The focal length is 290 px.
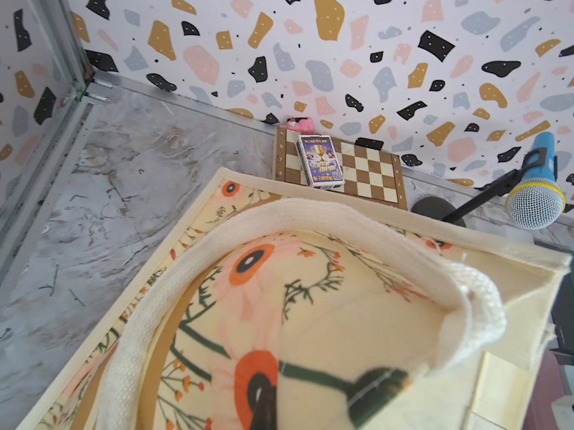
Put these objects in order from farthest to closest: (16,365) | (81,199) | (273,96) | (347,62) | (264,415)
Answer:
(273,96) > (347,62) > (81,199) > (16,365) > (264,415)

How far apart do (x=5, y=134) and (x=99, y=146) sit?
0.10 meters

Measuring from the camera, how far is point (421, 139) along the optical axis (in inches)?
22.38

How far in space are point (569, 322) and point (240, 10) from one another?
71.7 centimetres

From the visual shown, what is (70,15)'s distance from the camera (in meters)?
0.44

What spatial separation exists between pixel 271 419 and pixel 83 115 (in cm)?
53.4

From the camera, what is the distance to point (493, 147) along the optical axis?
1.849 ft

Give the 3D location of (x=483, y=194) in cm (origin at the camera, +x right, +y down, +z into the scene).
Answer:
(30.5, -2.8, 45.8)

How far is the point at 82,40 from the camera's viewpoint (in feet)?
1.54

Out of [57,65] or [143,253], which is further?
[57,65]

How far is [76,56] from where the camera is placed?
469 mm

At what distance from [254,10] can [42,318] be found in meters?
0.45

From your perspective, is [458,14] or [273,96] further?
[273,96]

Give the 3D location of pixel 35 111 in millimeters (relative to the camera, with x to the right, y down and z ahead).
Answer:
(-369, -140, 439)

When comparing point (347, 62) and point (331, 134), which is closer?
point (347, 62)

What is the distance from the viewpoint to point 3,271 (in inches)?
13.64

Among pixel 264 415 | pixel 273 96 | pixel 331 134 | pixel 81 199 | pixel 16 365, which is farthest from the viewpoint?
pixel 331 134

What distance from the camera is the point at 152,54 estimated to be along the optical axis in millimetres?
480

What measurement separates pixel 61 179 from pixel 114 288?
0.17 m

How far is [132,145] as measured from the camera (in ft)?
1.48

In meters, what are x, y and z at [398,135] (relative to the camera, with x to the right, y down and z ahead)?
(0.211, -0.138, 0.566)

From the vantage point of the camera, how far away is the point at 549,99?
18.77 inches

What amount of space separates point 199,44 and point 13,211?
13.44 inches
